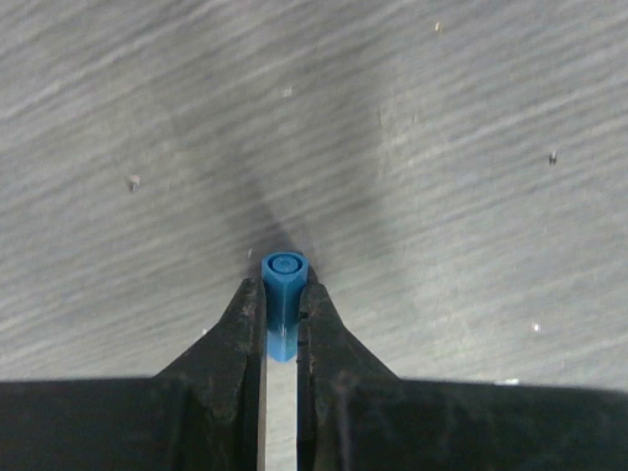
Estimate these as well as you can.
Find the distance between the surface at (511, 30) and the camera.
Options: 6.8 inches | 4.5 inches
4.5 inches

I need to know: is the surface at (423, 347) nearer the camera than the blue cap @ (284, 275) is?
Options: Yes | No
No

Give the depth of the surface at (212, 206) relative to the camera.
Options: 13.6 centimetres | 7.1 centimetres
13.6 centimetres

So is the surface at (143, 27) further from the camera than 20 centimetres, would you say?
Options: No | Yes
No

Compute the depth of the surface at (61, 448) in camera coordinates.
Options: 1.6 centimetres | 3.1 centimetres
3.1 centimetres

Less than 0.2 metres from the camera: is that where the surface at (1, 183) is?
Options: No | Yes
Yes

